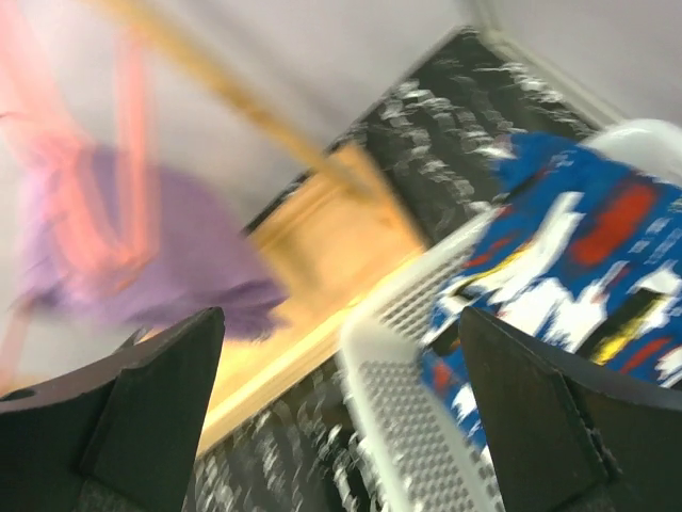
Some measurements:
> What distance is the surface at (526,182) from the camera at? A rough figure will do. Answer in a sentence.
The surface at (526,182) sits about 34 centimeters away.
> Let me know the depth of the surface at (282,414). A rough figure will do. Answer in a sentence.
The camera is 58 centimeters from the surface at (282,414).
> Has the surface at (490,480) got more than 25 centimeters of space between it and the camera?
yes
